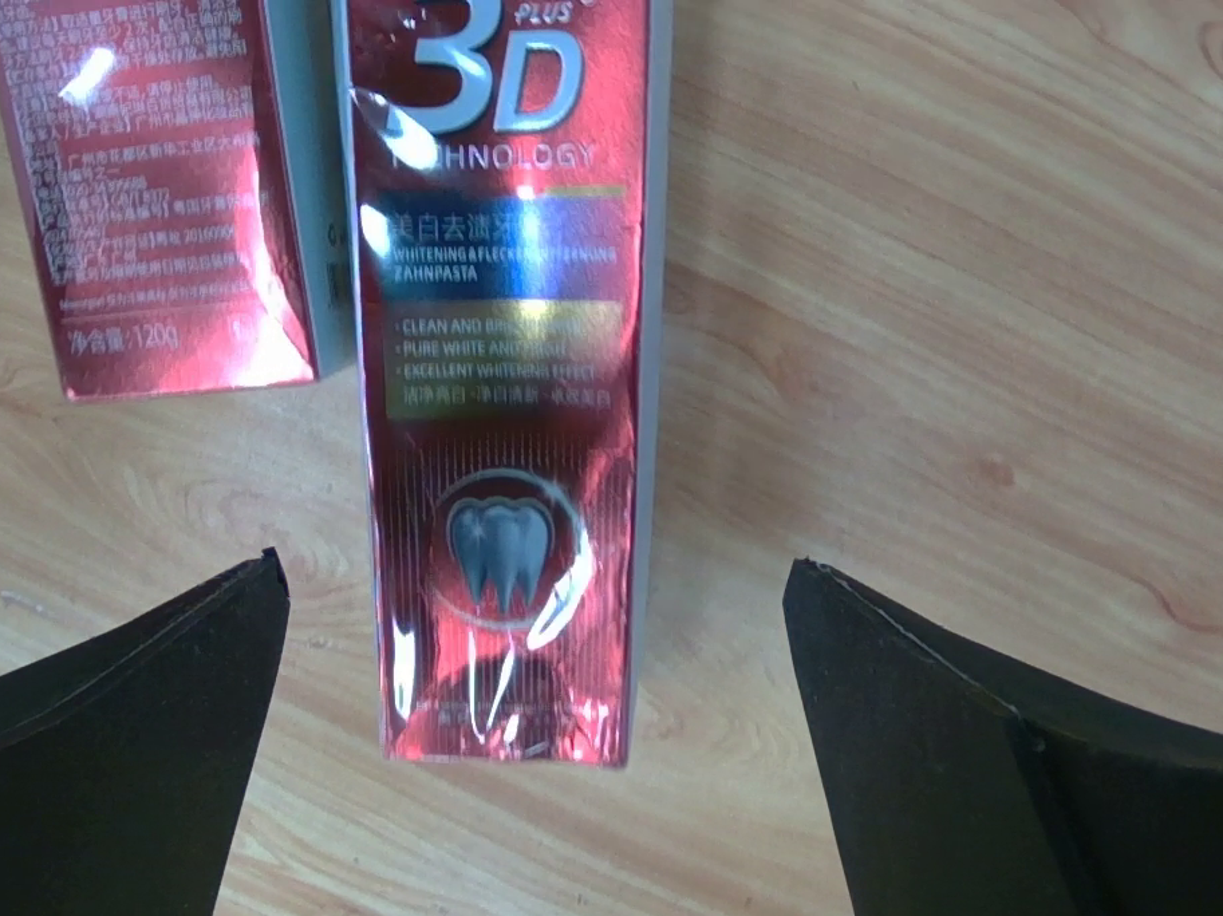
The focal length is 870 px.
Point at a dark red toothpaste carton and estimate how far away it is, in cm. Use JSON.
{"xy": [509, 382], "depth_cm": 17.0}
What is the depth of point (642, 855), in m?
0.240
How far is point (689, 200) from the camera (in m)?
0.193
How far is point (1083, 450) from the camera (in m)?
0.199
